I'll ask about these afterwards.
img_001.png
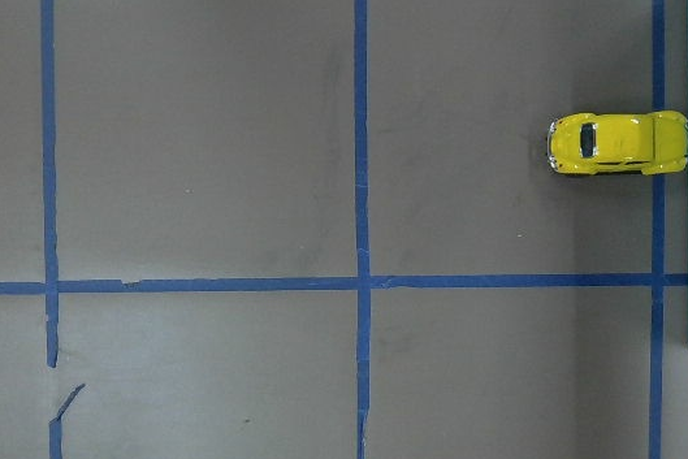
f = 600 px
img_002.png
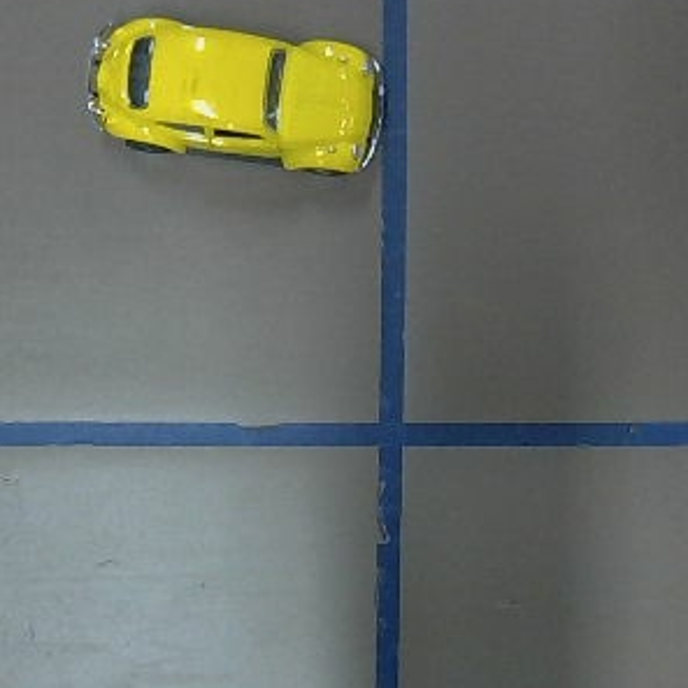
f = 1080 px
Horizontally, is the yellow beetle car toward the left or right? left
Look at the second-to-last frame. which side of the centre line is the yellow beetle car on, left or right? right
